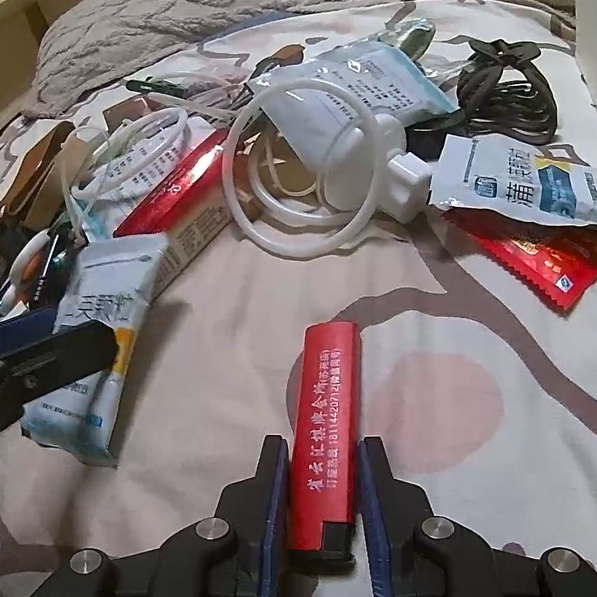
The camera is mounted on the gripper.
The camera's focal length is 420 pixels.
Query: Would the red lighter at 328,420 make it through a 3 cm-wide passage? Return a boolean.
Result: True
